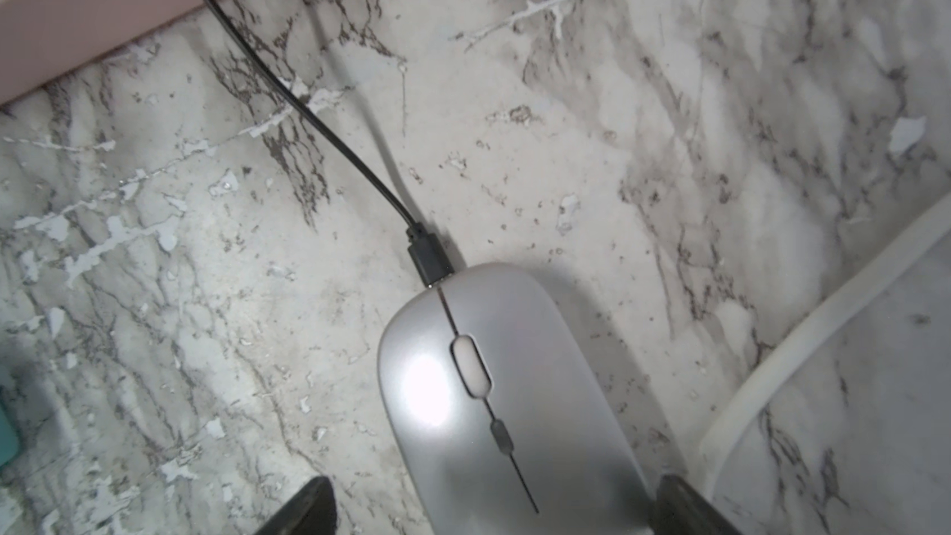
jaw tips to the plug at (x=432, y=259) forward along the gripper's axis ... 4.5 cm.
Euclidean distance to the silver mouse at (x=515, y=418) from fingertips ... 2.2 cm.
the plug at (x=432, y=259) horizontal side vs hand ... Left.
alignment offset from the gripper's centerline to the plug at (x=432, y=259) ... 1.7 cm to the left, 4.3 cm up.
